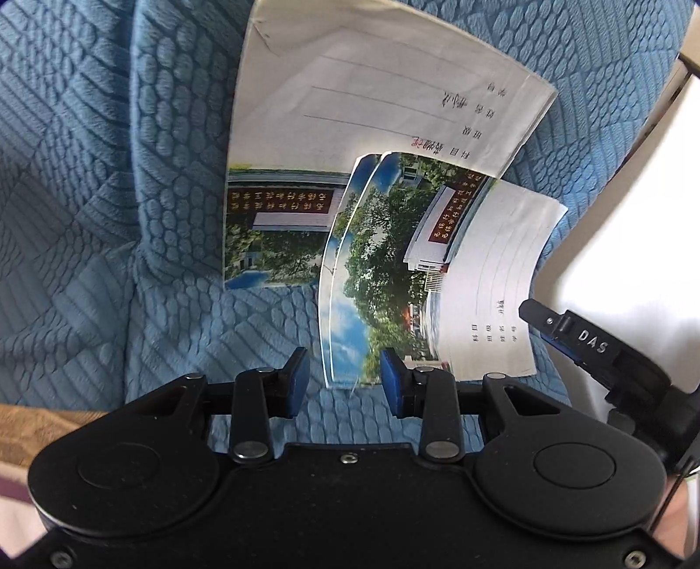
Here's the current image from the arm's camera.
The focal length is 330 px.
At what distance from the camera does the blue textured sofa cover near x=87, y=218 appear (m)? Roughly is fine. 0.17 meters
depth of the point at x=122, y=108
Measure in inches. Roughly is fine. 5 inches
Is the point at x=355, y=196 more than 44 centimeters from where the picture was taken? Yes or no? no
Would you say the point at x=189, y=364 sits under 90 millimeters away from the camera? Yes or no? no
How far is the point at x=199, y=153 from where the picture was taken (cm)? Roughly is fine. 15 centimeters
